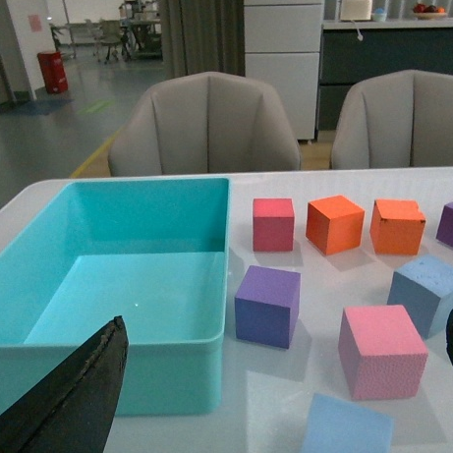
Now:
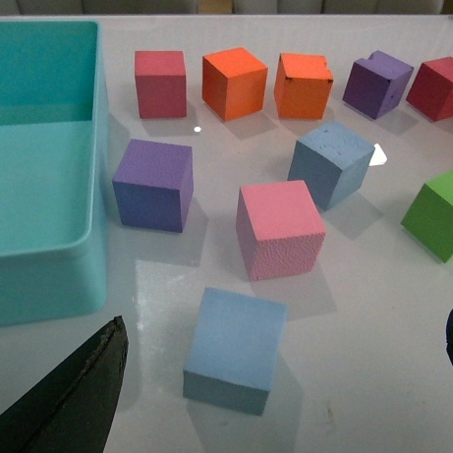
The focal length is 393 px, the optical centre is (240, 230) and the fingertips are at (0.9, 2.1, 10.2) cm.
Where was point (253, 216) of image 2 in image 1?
[356, 333]
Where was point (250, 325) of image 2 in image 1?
[357, 431]
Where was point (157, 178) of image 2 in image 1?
[271, 297]
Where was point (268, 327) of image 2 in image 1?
[375, 436]
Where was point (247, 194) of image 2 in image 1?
[350, 314]
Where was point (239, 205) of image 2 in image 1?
[342, 325]
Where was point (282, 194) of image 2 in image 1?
[383, 316]
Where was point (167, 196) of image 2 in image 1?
[279, 313]
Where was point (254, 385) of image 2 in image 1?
out of view
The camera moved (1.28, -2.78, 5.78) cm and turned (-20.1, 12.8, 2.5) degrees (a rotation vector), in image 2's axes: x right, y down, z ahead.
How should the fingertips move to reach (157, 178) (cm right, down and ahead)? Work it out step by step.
In image 1: (271, 297)
Lens distortion: small
With the camera's turn undone = (271, 297) rotated by (20.1, -12.8, -2.5) degrees = (182, 158)
Shift in x = 182 - 157 = 25 px
Pixels from centre = 182 - 240 = -58 px
Depth = (focal length · move right - pixels from centre · move ahead) / shift = (393 · 1.28 - (-58) · 5.78) / 25 = (503.04 - (-335.24)) / 25 = 838.28 / 25 = 33.5 cm
Right of the camera = (x - centre x) · depth / focal length = (157 - 240) · 33.5 / 393 = -7.1 cm
Down from the camera = (y - centre y) · depth / focal length = (178 - 230) · 33.5 / 393 = -4.4 cm
Offset = (right, down, depth) - fingertips = (-7.1, -4.4, 33.5) - (0.9, 2.1, 10.2) = (-8.0, -6.5, 23.3) cm
Is that point where the fingertips would close? no
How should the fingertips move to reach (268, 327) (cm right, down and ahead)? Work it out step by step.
In image 1: (375, 436)
Lens distortion: small
With the camera's turn undone = (375, 436) rotated by (20.1, -12.8, -2.5) degrees = (278, 273)
Shift in y = 273 - 327 = -54 px
Pixels from centre = 273 - 230 = 43 px
Depth = (focal length · move down - pixels from centre · move ahead) / shift = (393 · (-2.78) - 43 · 5.78) / (-54) = (-1092.54 - 248.54) / (-54) = -1341.08 / (-54) = 24.8 cm
Right of the camera = (x - centre x) · depth / focal length = (268 - 240) · 24.8 / 393 = 1.8 cm
Down from the camera = (y - centre y) · depth / focal length = (327 - 230) · 24.8 / 393 = 6.1 cm
Offset = (right, down, depth) - fingertips = (1.8, 6.1, 24.8) - (0.9, 2.1, 10.2) = (0.9, 4.0, 14.6) cm
Is that point where the fingertips would close? no
